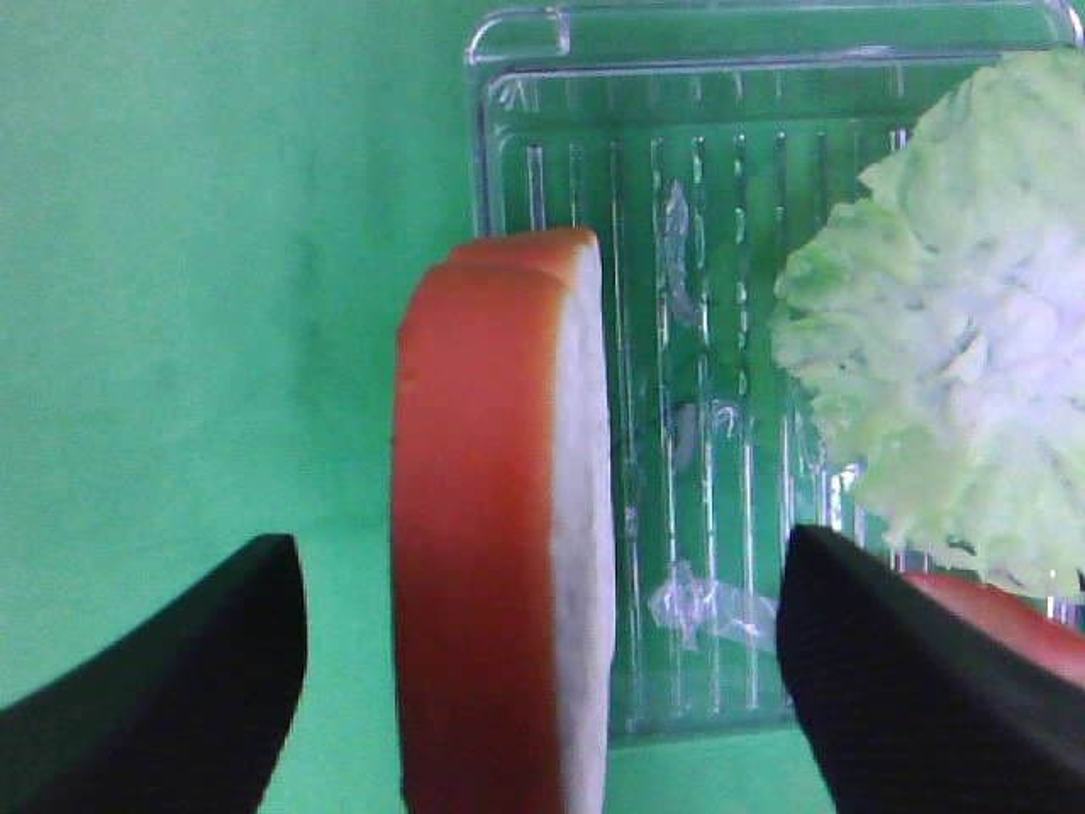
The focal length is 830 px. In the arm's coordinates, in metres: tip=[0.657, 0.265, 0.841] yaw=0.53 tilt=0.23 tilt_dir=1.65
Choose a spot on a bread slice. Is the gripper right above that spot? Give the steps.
Bread slice: at (500, 509)
Spot straight below the gripper: (539, 589)
Error right in the image ≈ -0.008 m
Error up in the image ≈ 0.021 m
Image right, in the arm's axes = (cos(yaw), sin(yaw)) = (cos(0.53), sin(0.53)) = (0.863, 0.506)
Image up, in the arm's axes = (-sin(yaw), cos(yaw)) = (-0.506, 0.863)
Move = error right × image right + error up × image up = -0.008 × (0.863, 0.506) + 0.021 × (-0.506, 0.863) = (-0.018, 0.014) m
Target = tip + move = (0.657, 0.265) + (-0.018, 0.014) = (0.639, 0.279) m
Length of the move = √((-0.018)² + 0.014²) = 0.023 m
Lined up (within 0.02 m)? 0.023 ≥ 0.02, so no
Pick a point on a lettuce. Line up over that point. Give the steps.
Lettuce: at (950, 323)
Spot straight below the gripper: (539, 589)
Error right in the image ≈ 0.099 m
Error up in the image ≈ 0.033 m
Image right, in the arm's axes = (cos(yaw), sin(yaw)) = (cos(0.53), sin(0.53)) = (0.863, 0.506)
Image up, in the arm's axes = (-sin(yaw), cos(yaw)) = (-0.506, 0.863)
Move = error right × image right + error up × image up = 0.099 × (0.863, 0.506) + 0.033 × (-0.506, 0.863) = (0.069, 0.079) m
Target = tip + move = (0.657, 0.265) + (0.069, 0.079) = (0.726, 0.344) m
Length of the move = √(0.069² + 0.079²) = 0.105 m
Already lined up (within 0.02 m)? 0.105 ≥ 0.02, so no
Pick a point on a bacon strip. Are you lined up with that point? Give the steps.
Bacon strip: at (1001, 619)
Spot straight below the gripper: (539, 589)
Error right in the image ≈ 0.125 m
Error up in the image ≈ -0.042 m
Image right, in the arm's axes = (cos(yaw), sin(yaw)) = (cos(0.53), sin(0.53)) = (0.863, 0.506)
Image up, in the arm's axes = (-sin(yaw), cos(yaw)) = (-0.506, 0.863)
Move = error right × image right + error up × image up = 0.125 × (0.863, 0.506) + (-0.042) × (-0.506, 0.863) = (0.129, 0.027) m
Target = tip + move = (0.657, 0.265) + (0.129, 0.027) = (0.786, 0.292) m
Length of the move = √(0.129² + 0.027²) = 0.132 m
Lined up (within 0.02 m)? 0.132 ≥ 0.02, so no
